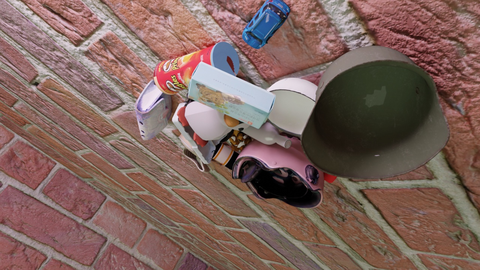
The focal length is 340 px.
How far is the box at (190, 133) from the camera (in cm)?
95.2
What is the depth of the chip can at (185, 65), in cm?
80.3
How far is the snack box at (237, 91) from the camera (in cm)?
71.5
